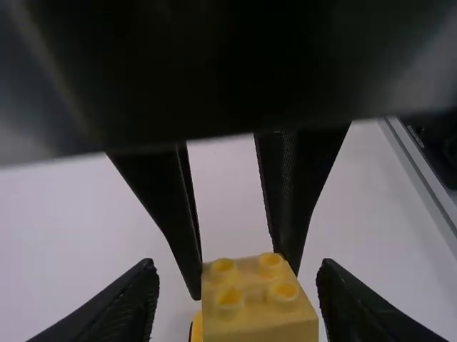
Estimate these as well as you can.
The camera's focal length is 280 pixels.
How far from the tips of my gripper is the yellow block @ <254, 299>? [m]
0.016 meters
